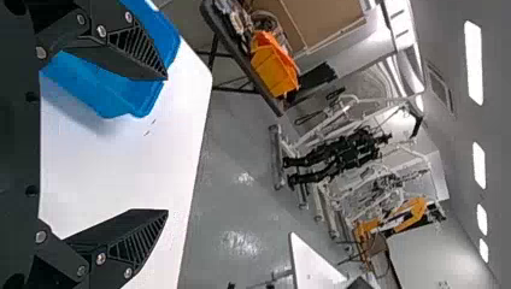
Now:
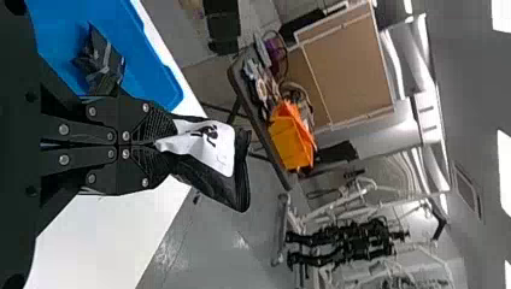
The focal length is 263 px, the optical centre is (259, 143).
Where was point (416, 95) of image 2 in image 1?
[386, 1]
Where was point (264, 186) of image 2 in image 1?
[254, 121]
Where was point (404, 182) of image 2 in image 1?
[382, 92]
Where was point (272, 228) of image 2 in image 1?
[270, 157]
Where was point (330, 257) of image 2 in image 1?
[325, 171]
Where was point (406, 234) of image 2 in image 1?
[389, 136]
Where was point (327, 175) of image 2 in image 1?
[310, 100]
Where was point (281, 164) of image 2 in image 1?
[269, 93]
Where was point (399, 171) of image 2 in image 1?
[377, 82]
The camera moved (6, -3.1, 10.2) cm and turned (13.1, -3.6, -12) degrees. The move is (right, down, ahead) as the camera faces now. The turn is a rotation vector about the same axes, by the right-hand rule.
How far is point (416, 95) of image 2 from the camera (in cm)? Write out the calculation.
Same point in image 1: (386, 1)
Lens distortion: small
Without the rotation = (386, 1) rotated by (-13.1, 3.6, 12) degrees = (416, 96)
Shift in y = 96 - 95 = 1 px, too small to triangulate
Depth by eye: about 420.5 cm
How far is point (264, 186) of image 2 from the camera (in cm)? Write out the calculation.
Same point in image 1: (254, 121)
Lens distortion: small
Without the rotation = (254, 121) rotated by (-13.1, 3.6, 12) degrees = (269, 182)
Shift in x = 269 - 264 = 5 px, too small to triangulate
Depth by eye: about 322.1 cm
